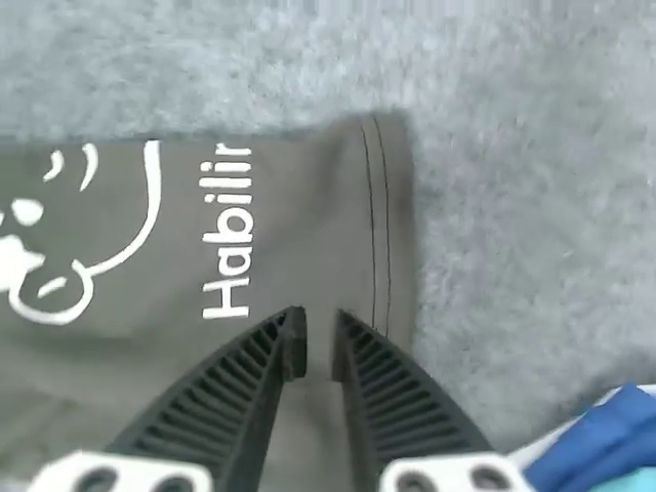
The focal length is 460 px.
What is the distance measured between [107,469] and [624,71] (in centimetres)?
23.4

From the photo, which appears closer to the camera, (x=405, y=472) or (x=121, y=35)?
(x=405, y=472)

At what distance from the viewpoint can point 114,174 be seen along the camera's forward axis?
18.3 centimetres

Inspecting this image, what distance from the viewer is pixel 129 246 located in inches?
7.32

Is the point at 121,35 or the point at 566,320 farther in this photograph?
the point at 566,320

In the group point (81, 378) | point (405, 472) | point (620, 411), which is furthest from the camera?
point (620, 411)

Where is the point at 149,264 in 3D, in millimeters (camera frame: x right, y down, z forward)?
(-76, 7, 187)

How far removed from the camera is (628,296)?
0.720 ft

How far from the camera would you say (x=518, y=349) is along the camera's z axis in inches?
8.58

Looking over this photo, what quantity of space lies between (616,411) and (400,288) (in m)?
0.108

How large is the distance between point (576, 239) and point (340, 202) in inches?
4.33

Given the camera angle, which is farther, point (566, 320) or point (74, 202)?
point (566, 320)

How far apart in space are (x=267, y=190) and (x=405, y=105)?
0.068m

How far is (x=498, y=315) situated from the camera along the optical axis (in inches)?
8.43

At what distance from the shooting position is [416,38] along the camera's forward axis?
191mm

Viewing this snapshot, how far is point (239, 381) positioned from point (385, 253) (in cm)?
11.2

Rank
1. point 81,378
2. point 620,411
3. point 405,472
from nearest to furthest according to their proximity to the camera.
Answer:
point 405,472 < point 81,378 < point 620,411

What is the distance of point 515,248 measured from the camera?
0.688 ft

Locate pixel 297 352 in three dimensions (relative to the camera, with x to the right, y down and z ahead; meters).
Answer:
(-0.011, 0.028, 0.124)

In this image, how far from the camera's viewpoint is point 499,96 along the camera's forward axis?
19.8 cm

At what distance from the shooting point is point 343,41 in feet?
0.617

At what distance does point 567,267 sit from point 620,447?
0.257 ft

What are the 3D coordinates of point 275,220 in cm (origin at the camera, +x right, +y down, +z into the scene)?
(-2.6, -1.1, 19.1)
